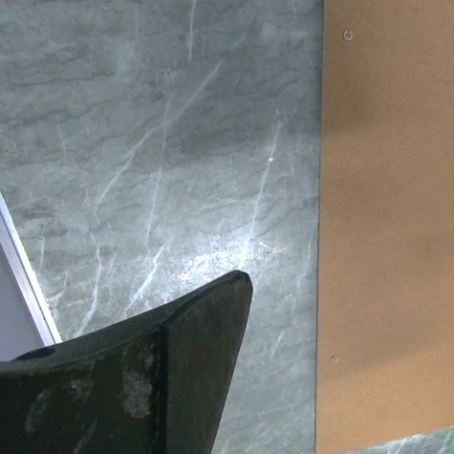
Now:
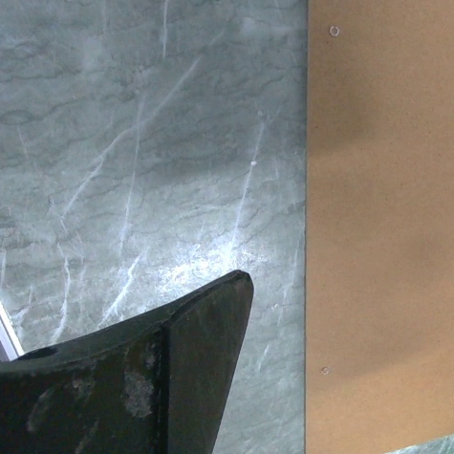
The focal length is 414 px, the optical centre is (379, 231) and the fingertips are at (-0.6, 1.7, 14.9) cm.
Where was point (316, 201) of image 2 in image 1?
[329, 196]
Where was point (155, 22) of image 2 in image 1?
[182, 28]
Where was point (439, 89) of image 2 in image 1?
[447, 90]
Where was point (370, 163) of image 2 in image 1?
[380, 161]
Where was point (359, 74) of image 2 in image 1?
[371, 75]
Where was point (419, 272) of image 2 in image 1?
[426, 266]
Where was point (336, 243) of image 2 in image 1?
[348, 236]
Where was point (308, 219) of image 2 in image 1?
[321, 213]
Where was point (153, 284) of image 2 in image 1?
[176, 272]
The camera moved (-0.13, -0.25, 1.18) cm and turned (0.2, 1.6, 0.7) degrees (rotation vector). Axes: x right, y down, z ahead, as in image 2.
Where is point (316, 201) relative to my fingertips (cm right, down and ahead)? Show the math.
Match in image 1: (329, 196)
Lens distortion: small
Corrected for the turn = (329, 196) rotated by (-0.2, -1.6, -0.7) degrees = (317, 198)
Shift in y = 198 − 201 = -3 px, too small to triangulate
Depth by eye ≈ 23.2 cm
Right of the camera = (x − centre x) × depth ÷ focal length = (316 − 379) × 23.2 ÷ 414 = -3.5 cm
Down from the camera = (y − centre y) × depth ÷ focal length = (201 − 231) × 23.2 ÷ 414 = -1.7 cm
From the fingertips = (right, down, depth) − fingertips = (-3.5, -1.7, 23.2) − (-0.6, 1.7, 14.9) = (-2.9, -3.4, 8.3) cm
Between the fingers? no
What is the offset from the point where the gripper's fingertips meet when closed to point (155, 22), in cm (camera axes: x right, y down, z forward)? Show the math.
Match in image 1: (182, 28)
Lens distortion: small, but the parallax is too slight for a reliable depth
Depth by eye ≈ 17.9 cm
Right of the camera = (x − centre x) × depth ÷ focal length = (155 − 379) × 17.9 ÷ 414 = -9.7 cm
Down from the camera = (y − centre y) × depth ÷ focal length = (22 − 231) × 17.9 ÷ 414 = -9.0 cm
From the fingertips = (right, down, depth) − fingertips = (-9.7, -9.0, 17.9) − (-0.6, 1.7, 14.9) = (-9.1, -10.7, 3.0) cm
Between the fingers? no
